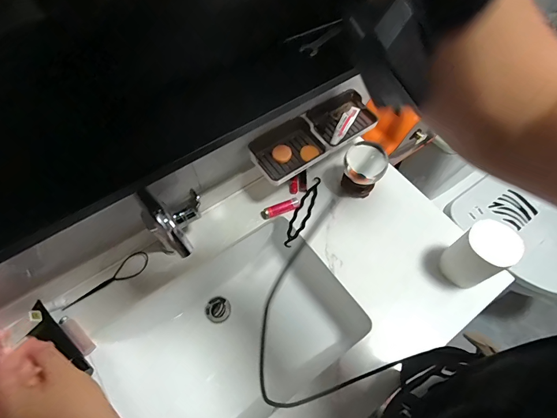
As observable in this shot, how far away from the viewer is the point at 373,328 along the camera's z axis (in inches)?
24.71

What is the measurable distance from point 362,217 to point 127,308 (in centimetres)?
52.0

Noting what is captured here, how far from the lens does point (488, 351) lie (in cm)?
41.1

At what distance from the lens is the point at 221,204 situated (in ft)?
2.386

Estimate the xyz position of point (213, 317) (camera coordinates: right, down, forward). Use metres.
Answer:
(-0.150, 0.252, 0.797)

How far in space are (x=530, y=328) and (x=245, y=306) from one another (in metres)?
1.266

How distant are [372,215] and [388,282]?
5.92 inches

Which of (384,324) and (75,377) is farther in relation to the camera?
(384,324)

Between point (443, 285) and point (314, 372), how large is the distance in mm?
307

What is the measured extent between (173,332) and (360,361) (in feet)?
1.321

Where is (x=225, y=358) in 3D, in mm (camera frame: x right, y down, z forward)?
(-121, 341, 783)

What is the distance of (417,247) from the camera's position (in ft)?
2.335

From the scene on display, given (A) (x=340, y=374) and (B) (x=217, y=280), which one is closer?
(A) (x=340, y=374)

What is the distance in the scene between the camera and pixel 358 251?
0.703 m

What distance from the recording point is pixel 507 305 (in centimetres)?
144.4

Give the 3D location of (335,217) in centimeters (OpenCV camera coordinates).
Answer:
(12.1, 1.8, 73.5)

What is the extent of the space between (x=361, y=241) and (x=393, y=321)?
170 millimetres

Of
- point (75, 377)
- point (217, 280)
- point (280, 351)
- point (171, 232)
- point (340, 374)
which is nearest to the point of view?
point (75, 377)

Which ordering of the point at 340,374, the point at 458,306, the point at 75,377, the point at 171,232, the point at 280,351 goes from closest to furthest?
the point at 75,377, the point at 171,232, the point at 340,374, the point at 458,306, the point at 280,351

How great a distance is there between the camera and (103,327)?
25.27 inches

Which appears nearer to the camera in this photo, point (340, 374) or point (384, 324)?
point (340, 374)

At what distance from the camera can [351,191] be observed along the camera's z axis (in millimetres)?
748

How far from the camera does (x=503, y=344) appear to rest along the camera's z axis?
1.377 metres
